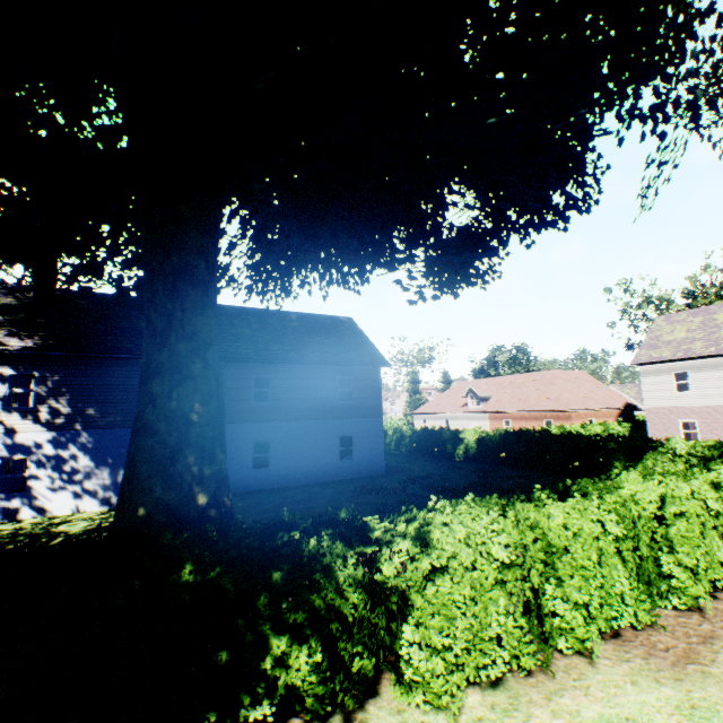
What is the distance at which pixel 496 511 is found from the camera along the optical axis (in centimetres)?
658

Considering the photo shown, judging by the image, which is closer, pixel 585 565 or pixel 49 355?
pixel 585 565

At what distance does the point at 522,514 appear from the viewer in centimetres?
571

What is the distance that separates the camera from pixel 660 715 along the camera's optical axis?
4.54 m

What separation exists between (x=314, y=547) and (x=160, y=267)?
625 centimetres

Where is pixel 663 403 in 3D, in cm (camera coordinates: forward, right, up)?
(2714, 2269, -318)

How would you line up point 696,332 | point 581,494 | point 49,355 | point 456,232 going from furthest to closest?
point 696,332
point 49,355
point 456,232
point 581,494

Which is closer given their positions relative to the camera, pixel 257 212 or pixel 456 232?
pixel 456 232

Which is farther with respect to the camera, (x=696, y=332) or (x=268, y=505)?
(x=696, y=332)

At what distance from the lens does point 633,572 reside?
6141 mm

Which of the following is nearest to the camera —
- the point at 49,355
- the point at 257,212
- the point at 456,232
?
the point at 456,232

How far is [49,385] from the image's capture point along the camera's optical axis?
15.7 m

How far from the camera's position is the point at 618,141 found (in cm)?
1035

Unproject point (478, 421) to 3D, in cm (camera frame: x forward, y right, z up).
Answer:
(4362, 1411, -729)

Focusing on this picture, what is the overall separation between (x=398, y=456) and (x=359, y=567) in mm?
26466

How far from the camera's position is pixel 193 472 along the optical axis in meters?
7.16

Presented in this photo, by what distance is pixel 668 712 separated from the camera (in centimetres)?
459

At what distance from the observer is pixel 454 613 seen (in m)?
4.68

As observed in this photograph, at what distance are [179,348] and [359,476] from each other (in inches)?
646

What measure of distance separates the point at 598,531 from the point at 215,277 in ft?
28.9

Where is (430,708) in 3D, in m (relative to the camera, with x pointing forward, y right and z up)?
(4.76, 0.91, -4.57)

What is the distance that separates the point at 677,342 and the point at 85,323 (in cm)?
3923

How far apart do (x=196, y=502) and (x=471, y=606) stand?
5209 millimetres
